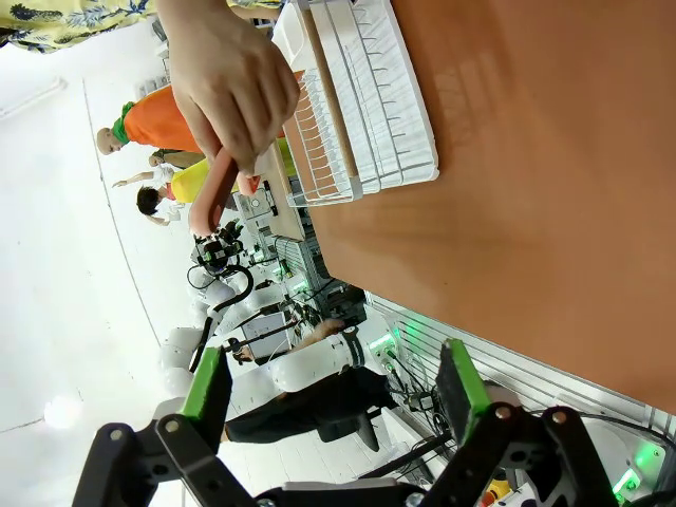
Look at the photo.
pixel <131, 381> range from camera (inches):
194.0
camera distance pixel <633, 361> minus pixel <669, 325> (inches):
1.9
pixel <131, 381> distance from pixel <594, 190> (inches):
234.7
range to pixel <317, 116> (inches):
37.2
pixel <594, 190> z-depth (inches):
12.2
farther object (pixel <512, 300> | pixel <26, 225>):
pixel <26, 225>
